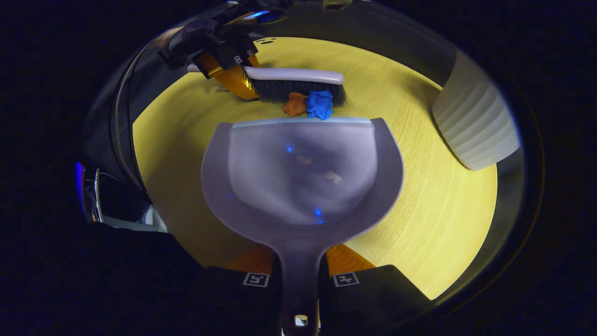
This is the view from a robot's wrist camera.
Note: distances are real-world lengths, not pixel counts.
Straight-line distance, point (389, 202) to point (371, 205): 0.02m.
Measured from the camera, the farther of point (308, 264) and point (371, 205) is point (371, 205).
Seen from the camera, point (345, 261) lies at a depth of 0.08m.
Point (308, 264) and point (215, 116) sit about 0.26m from each other.
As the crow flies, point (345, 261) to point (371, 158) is 0.12m.
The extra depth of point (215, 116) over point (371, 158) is 0.06m.
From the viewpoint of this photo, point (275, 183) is 0.16m away.
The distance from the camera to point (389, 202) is 0.11m.
